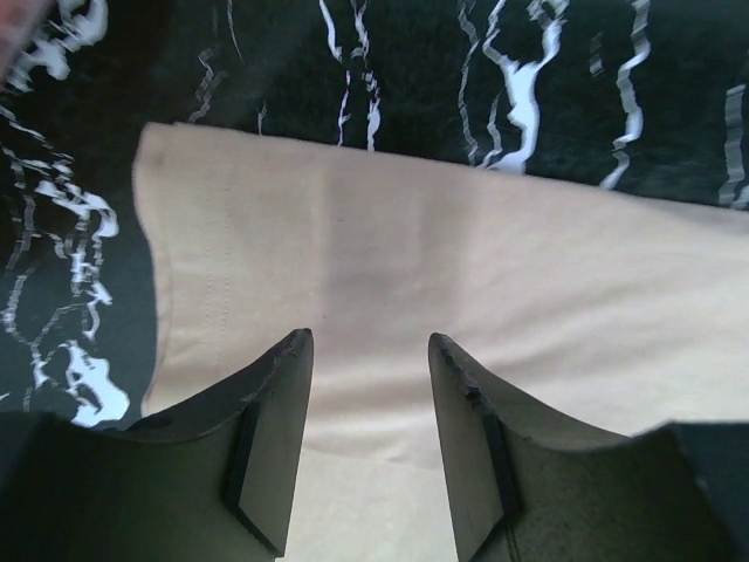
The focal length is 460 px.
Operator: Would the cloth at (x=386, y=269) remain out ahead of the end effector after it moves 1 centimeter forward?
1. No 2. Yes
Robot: 2.
